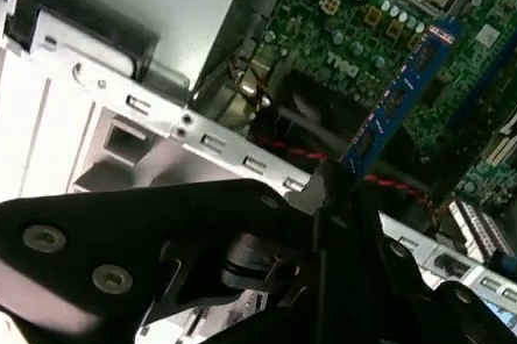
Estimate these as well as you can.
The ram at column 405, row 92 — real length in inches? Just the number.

2.3

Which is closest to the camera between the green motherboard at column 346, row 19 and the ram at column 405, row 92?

ram

